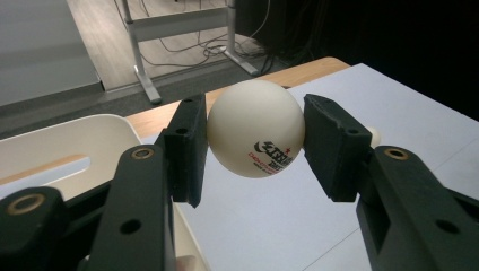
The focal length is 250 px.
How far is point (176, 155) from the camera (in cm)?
8.3
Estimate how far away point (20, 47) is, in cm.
135.6
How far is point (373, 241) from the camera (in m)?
0.072
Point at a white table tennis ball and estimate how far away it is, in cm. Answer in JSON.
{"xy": [254, 127], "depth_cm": 10.2}
